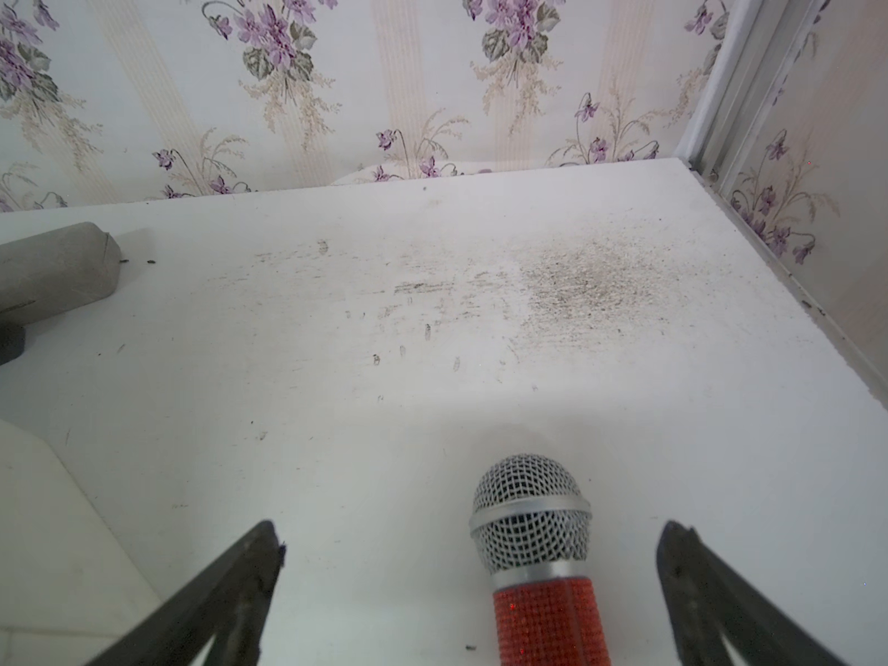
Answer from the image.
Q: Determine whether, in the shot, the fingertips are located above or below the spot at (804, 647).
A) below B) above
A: B
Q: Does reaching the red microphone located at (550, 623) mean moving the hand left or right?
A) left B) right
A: B
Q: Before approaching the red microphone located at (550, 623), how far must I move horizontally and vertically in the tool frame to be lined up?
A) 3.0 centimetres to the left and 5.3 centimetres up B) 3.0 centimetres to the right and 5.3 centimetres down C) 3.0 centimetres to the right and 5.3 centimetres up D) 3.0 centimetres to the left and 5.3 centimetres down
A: B
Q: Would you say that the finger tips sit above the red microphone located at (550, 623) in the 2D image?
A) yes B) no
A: A
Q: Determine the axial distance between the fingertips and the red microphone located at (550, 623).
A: 1.0 centimetres
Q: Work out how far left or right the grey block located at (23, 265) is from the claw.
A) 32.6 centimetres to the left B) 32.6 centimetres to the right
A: A
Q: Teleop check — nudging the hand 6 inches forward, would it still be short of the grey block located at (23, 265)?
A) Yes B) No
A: A
